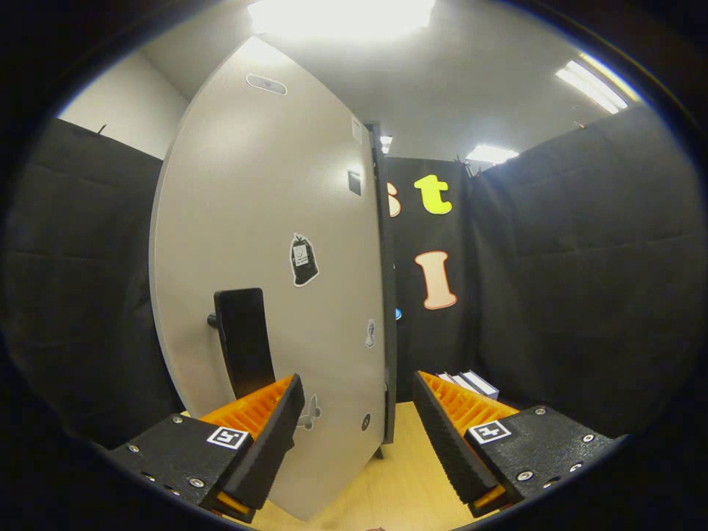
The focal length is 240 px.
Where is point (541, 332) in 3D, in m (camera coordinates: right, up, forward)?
(0.722, -0.286, 0.688)

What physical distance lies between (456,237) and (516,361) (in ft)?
2.37

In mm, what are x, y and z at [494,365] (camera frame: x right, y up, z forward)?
(640, -516, 876)

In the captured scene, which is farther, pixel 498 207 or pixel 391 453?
pixel 498 207

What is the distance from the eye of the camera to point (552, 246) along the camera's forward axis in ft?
2.22

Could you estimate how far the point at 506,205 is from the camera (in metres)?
0.92

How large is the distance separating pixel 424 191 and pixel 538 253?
0.67 meters

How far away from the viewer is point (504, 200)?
36.16 inches

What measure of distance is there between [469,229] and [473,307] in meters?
0.44

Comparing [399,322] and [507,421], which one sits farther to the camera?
[399,322]

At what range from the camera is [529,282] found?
2.564 ft

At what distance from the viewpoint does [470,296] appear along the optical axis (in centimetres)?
103.8

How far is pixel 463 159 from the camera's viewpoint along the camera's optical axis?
1.27 metres

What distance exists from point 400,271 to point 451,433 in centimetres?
102.4

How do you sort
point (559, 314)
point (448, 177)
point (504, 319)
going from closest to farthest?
point (559, 314) → point (504, 319) → point (448, 177)

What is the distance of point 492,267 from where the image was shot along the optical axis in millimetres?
983

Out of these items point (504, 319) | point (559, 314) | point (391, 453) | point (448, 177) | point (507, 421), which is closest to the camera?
point (507, 421)

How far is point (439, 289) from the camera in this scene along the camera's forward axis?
1.05 m

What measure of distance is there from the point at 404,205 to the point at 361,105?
141.3 centimetres

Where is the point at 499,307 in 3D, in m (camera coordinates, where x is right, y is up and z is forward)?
(0.645, -0.209, 0.917)

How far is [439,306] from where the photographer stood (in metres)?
1.04

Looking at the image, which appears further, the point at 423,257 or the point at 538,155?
the point at 423,257

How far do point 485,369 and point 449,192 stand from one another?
3.393 ft
